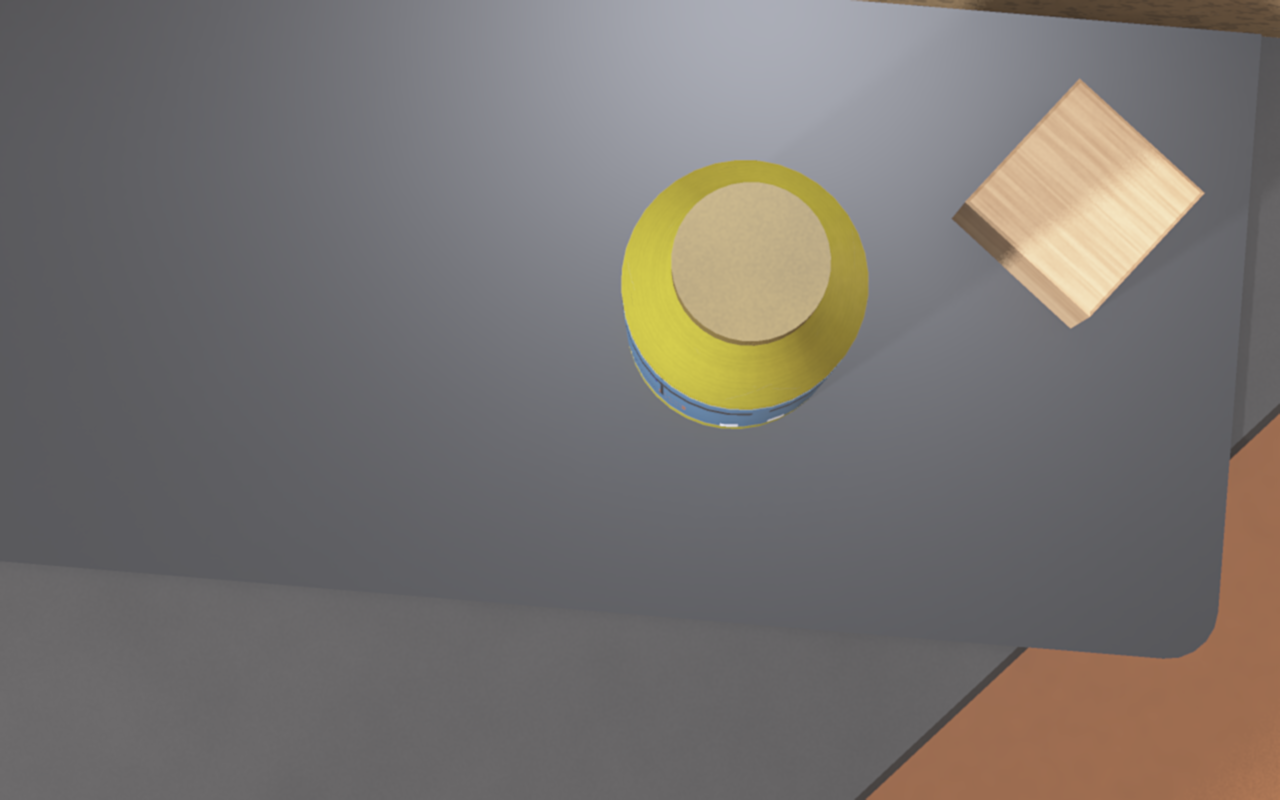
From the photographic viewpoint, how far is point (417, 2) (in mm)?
803

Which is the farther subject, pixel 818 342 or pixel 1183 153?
pixel 1183 153

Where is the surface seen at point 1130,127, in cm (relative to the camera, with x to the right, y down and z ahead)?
(10.9, -6.1, 76.3)

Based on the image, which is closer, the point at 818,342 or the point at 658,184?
the point at 818,342

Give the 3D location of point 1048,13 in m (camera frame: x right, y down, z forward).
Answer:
(0.095, -0.090, 0.798)

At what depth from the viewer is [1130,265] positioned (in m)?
0.761

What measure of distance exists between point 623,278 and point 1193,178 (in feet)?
0.569

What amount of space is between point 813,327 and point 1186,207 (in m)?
0.130

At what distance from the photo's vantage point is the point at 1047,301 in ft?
2.593

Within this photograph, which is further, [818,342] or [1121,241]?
[1121,241]

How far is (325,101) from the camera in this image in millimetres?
802

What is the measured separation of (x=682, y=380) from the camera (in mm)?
687

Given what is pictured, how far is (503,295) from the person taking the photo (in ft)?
2.622

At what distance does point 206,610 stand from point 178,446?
0.039 m

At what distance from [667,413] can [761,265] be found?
0.513ft

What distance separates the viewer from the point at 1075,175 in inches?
30.00

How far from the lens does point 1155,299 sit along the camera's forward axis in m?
0.798

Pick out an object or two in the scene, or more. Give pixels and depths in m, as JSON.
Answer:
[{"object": "block", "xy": [1077, 205], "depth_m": 0.762}]
